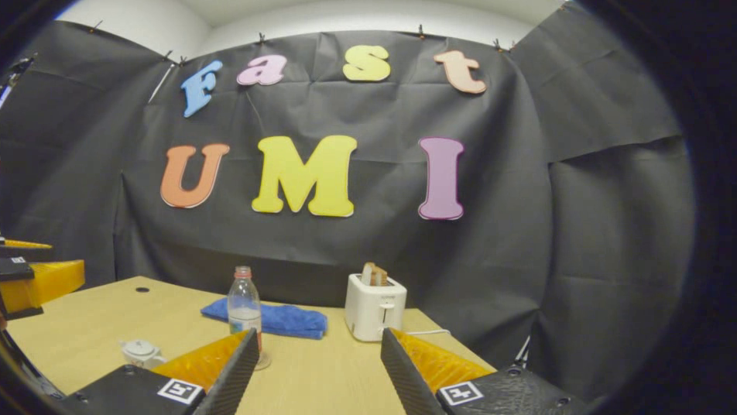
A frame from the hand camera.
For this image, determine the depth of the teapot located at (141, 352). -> 0.193 metres
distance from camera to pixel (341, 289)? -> 0.808 metres
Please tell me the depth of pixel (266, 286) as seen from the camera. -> 0.799 metres
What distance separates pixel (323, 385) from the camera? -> 0.340 metres
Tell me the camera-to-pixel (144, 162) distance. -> 0.861 metres
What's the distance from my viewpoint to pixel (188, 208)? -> 0.824 metres
